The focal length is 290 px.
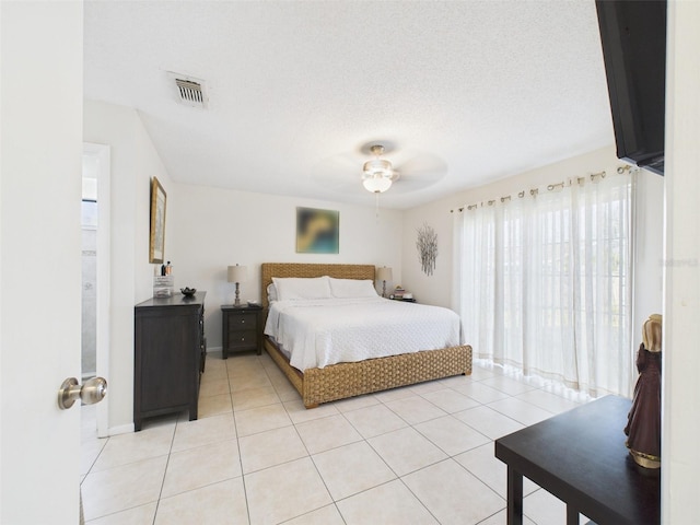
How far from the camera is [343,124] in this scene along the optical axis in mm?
2352

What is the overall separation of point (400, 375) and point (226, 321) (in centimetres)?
245

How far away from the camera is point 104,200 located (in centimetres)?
208

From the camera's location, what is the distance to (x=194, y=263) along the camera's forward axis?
412 centimetres

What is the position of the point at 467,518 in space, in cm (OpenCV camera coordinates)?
(58, 126, 142)

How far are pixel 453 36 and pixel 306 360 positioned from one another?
2.46 meters

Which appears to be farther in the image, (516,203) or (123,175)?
(516,203)

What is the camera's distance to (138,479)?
1.66 meters

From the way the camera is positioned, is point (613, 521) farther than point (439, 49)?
No

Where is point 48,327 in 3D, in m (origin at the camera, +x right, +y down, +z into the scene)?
(-0.56, 0.12, 0.54)

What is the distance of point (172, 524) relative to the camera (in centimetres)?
137

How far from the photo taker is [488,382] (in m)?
3.17

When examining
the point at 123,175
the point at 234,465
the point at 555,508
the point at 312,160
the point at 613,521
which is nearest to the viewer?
the point at 613,521

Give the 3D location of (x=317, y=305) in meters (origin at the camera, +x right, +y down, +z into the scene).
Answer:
(-0.43, 0.57, 3.82)

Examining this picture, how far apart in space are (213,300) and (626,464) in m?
4.41

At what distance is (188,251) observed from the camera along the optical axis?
4086 mm

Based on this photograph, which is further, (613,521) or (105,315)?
(105,315)

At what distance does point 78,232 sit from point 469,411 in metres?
2.81

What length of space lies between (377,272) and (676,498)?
493cm

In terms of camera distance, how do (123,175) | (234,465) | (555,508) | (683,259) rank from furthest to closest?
(123,175), (234,465), (555,508), (683,259)

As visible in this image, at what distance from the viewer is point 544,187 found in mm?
3209

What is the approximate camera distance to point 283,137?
2.61 meters

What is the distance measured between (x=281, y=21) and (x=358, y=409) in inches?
107
